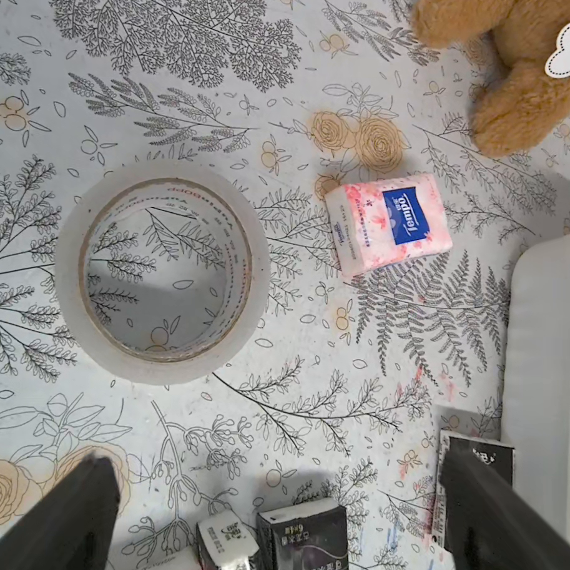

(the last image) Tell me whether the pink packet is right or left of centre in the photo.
Right
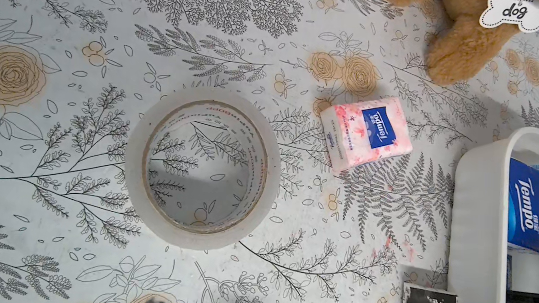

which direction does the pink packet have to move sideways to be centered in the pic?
Left
